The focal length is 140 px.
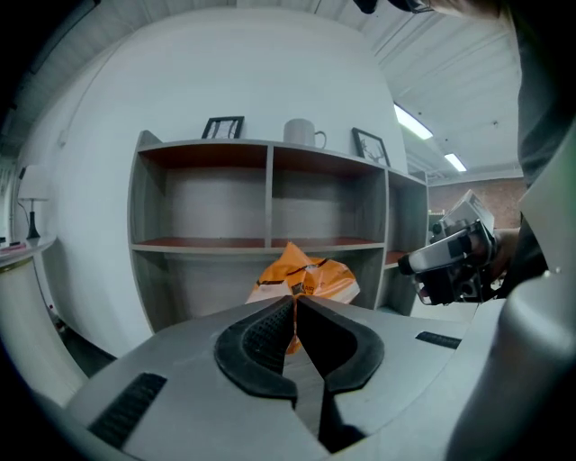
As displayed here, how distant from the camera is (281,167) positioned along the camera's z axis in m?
0.356

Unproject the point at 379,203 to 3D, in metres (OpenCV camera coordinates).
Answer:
(0.247, -0.075, 0.343)

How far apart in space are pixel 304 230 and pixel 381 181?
0.870ft

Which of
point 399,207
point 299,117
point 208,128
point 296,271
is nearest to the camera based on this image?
point 296,271

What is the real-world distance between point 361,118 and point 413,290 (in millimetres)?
738

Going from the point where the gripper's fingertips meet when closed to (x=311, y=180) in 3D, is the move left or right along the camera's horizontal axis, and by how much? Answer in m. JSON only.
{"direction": "right", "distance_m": 0.054}

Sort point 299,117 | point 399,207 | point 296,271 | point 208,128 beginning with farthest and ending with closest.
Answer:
point 399,207
point 299,117
point 208,128
point 296,271

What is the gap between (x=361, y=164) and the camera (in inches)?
12.03

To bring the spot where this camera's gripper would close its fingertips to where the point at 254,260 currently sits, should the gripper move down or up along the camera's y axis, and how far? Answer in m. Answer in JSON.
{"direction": "down", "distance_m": 0.034}

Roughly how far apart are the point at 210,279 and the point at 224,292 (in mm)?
58

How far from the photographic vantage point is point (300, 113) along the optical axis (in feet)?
1.232

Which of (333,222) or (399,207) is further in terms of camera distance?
(399,207)

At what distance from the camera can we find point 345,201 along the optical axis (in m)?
0.435

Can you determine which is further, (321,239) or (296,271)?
(321,239)

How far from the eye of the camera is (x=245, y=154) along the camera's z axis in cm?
27.5

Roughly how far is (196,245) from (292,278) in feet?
0.753

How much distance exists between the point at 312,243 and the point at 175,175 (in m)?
0.434

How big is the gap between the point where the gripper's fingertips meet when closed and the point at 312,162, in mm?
314

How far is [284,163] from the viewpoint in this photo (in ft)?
1.088

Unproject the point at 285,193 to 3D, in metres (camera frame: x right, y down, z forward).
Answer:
(-0.018, -0.110, 0.390)

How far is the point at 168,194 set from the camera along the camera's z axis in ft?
1.008

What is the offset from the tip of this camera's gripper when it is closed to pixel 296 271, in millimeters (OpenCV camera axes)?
(-3, -14, 17)

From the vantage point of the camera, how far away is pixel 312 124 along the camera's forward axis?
0.973 feet

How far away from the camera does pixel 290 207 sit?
0.396 m

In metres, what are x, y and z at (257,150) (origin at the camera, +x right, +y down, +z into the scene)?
(-0.072, -0.170, 0.261)

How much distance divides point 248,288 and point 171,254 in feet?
0.829

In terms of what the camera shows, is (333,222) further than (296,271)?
Yes
